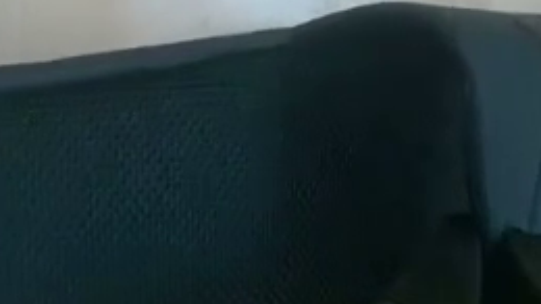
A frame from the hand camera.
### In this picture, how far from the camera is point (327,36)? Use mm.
135 millimeters

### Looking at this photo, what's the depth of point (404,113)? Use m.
0.128 meters

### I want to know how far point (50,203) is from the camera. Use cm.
13.0 centimeters

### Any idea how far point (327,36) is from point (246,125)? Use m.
0.024 meters

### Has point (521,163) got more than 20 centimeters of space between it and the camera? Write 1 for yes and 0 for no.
0

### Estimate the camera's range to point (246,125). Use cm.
13.8 centimeters

